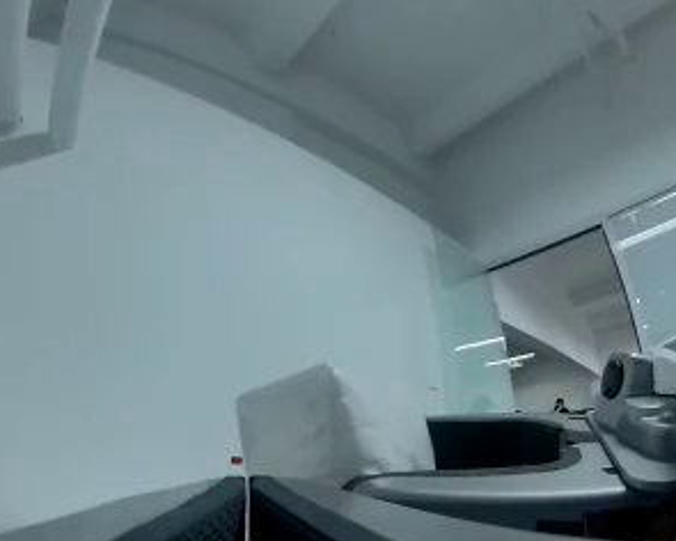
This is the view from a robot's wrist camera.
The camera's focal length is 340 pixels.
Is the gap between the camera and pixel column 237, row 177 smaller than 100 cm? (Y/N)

N.

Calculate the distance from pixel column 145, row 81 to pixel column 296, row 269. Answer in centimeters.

102.1 cm or so.

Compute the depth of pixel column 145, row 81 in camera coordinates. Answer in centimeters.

Around 121.7 cm.

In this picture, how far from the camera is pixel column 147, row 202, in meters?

Maybe 1.016 m.

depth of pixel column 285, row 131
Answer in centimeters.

Somewhere near 197.3 cm.

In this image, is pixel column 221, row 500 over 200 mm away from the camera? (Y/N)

N.

